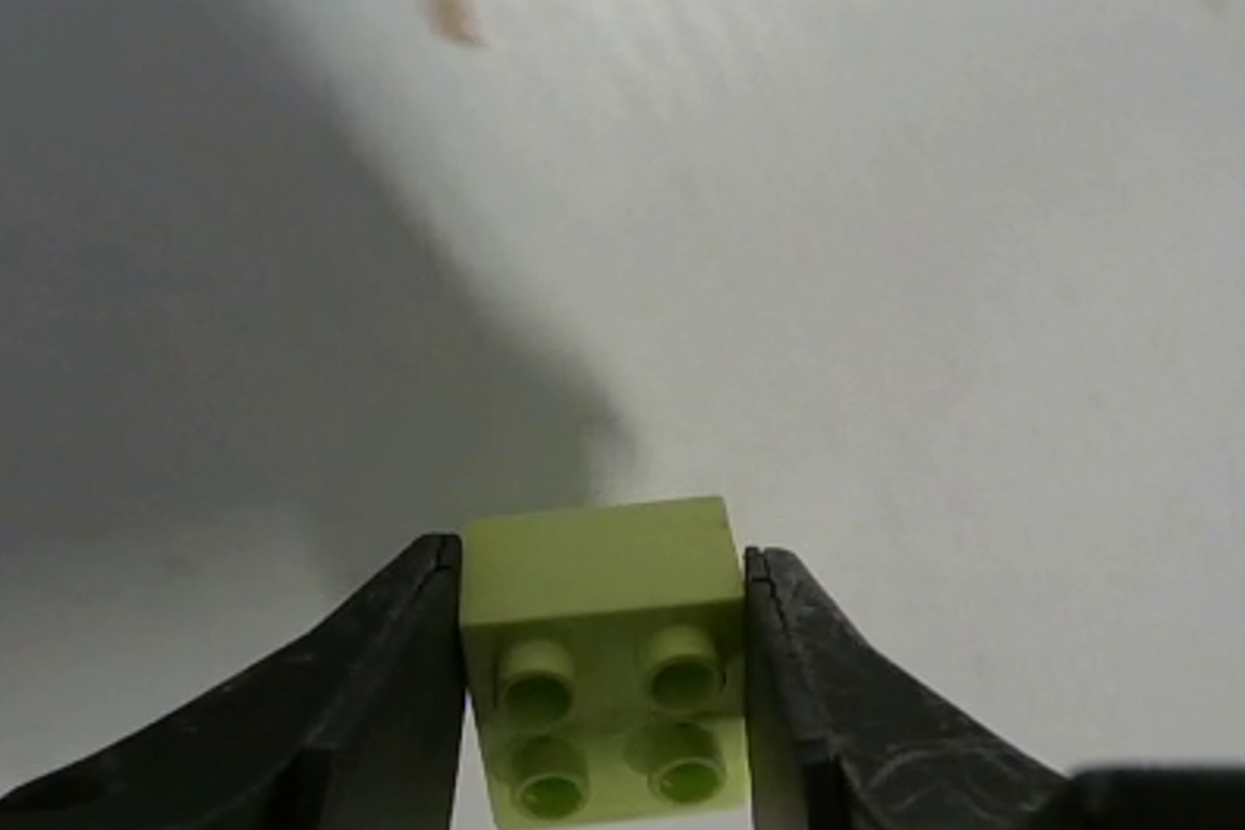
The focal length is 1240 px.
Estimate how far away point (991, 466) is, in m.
0.204
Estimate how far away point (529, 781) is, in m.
0.142
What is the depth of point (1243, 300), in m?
0.201
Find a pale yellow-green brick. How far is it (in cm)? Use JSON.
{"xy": [602, 668], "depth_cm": 13.9}
